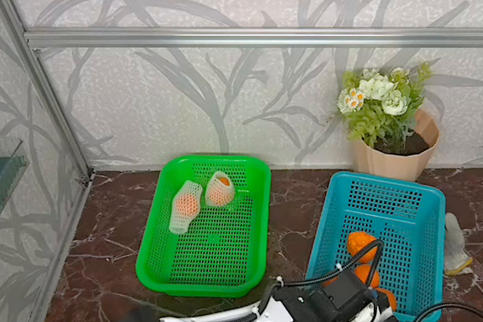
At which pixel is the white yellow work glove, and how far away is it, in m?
(458, 259), 1.040 m
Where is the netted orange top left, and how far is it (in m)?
(187, 200), 1.069 m
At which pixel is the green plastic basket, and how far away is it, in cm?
(225, 250), 105.4 cm
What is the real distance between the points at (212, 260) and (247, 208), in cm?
17.0
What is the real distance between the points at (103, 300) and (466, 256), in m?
0.821
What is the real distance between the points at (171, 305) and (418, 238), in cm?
58.9
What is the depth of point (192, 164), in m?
1.118
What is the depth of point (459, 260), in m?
1.037
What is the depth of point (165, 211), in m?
1.061
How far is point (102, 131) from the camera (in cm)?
117.4
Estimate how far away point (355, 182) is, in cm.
107.9
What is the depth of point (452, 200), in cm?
117.6
